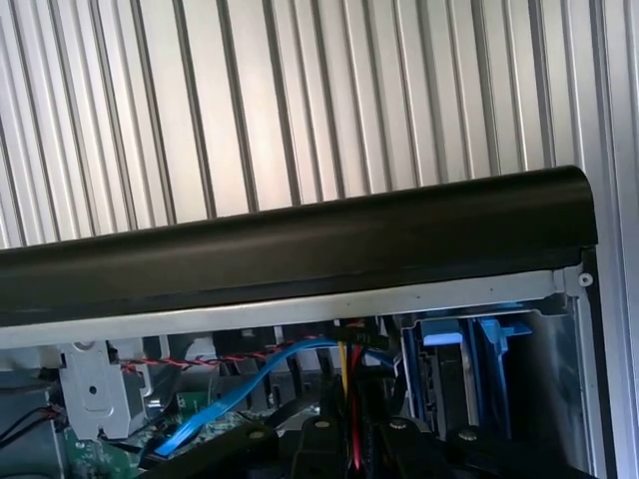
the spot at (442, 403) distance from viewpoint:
17.8 cm
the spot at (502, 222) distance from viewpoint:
14.9 cm
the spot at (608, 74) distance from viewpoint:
28.7 cm
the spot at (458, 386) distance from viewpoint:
17.6 cm
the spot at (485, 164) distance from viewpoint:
30.7 cm
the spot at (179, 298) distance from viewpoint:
17.5 cm
